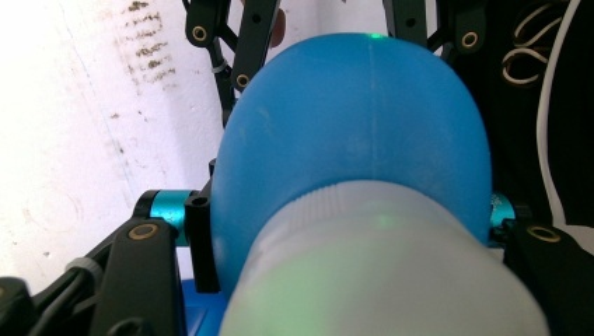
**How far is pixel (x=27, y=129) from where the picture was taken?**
0.277 meters

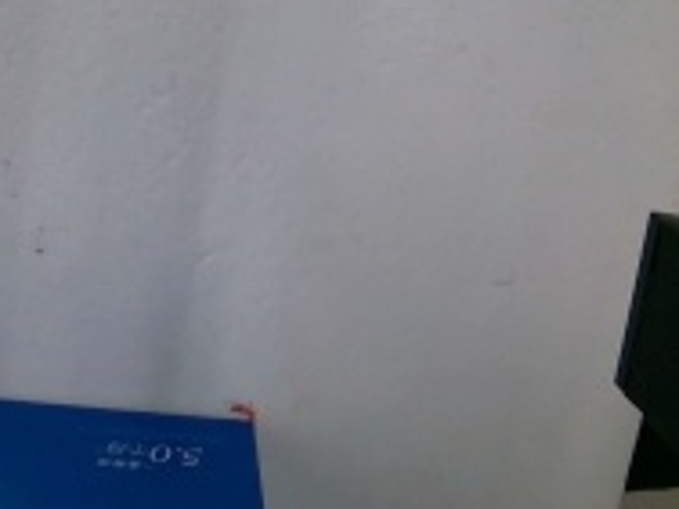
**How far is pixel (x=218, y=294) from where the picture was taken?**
0.270 meters

